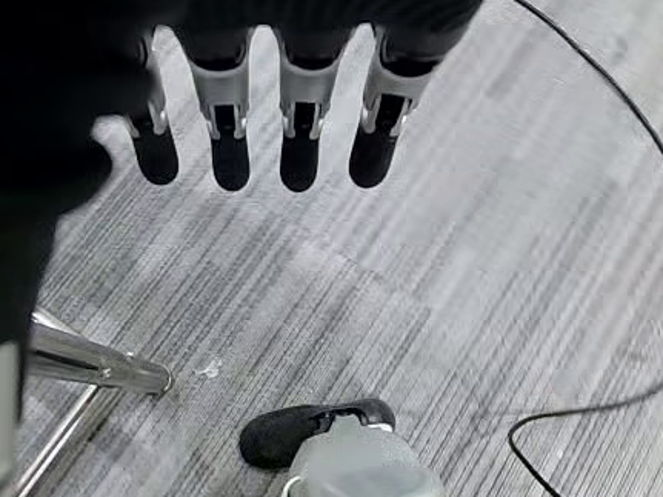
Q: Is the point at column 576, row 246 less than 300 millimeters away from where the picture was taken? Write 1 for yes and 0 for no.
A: 0
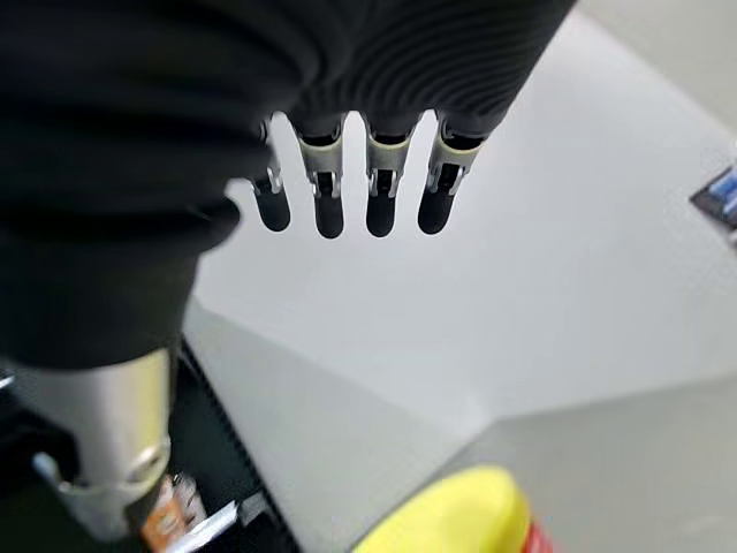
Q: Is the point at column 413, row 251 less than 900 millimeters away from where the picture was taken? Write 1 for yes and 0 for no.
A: 1
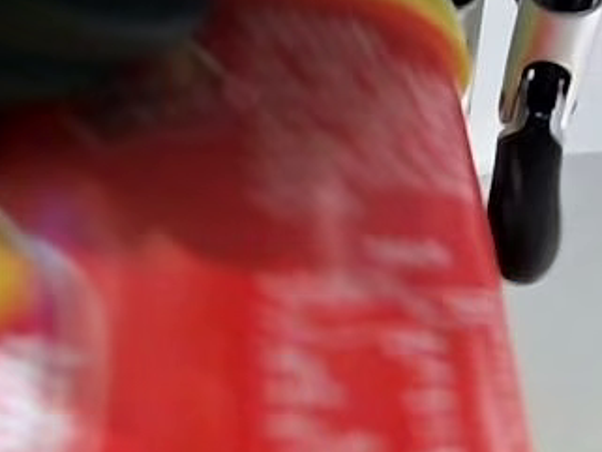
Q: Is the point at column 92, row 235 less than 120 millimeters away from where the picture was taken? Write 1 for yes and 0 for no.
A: 1
